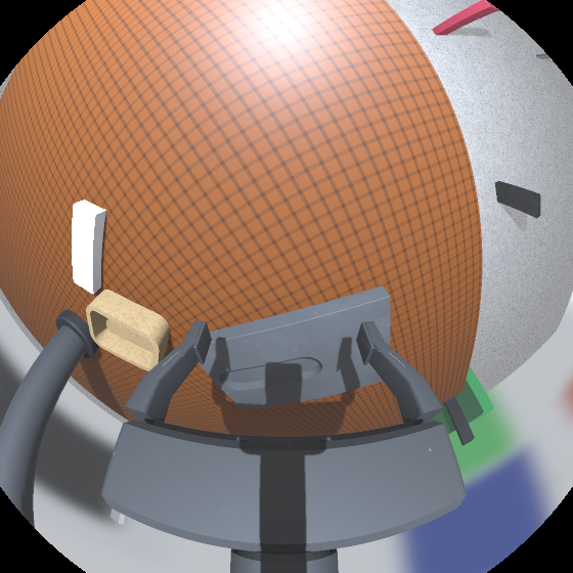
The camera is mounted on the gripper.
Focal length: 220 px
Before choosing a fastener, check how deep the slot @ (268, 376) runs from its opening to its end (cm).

1.2 centimeters.

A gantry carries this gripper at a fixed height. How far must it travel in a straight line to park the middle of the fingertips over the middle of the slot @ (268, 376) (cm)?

11.4 centimeters.

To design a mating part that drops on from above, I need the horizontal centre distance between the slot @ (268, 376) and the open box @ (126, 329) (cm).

18.2 centimeters.

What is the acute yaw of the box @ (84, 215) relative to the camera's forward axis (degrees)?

31°.

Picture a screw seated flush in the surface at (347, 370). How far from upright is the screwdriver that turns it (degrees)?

0°.

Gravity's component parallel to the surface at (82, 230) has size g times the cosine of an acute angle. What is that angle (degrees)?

90°.

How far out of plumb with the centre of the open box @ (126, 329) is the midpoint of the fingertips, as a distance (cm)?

19.7 centimeters.

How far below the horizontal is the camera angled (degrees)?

59°.

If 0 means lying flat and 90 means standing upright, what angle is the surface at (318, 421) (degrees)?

0°.

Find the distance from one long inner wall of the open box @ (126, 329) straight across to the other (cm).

6.2 centimeters.

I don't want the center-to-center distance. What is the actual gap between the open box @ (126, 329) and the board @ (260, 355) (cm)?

2.6 centimeters.

